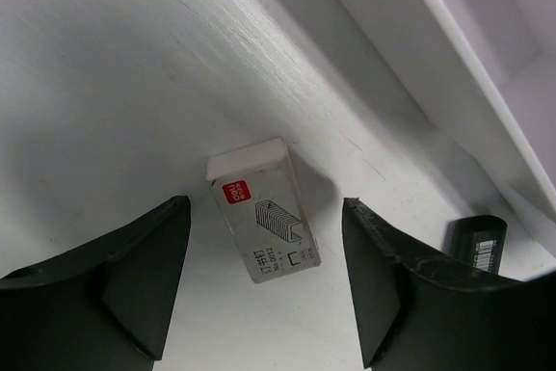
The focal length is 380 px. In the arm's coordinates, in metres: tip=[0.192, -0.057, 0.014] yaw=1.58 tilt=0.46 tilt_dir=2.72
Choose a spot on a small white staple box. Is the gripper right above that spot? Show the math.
Small white staple box: at (263, 209)
Spot straight below the gripper: (264, 205)
Offset right in the picture ~ -0.001 m
Offset up in the picture ~ 0.005 m
Picture right, in the arm's axes = (cos(yaw), sin(yaw)) = (cos(1.58), sin(1.58)) = (-0.009, 1.000)
Picture up, in the arm's axes = (-sin(yaw), cos(yaw)) = (-1.000, -0.009)
Move = offset right * picture right + offset up * picture up = -0.001 * (-0.009, 1.000) + 0.005 * (-1.000, -0.009) = (-0.005, -0.001) m
New position = tip + move = (0.192, -0.057) + (-0.005, -0.001) = (0.187, -0.058) m
Length of the move = sqrt((-0.005)**2 + (-0.001)**2) = 0.005 m
Lined up (within 0.02 m)? 0.005 < 0.02, so yes
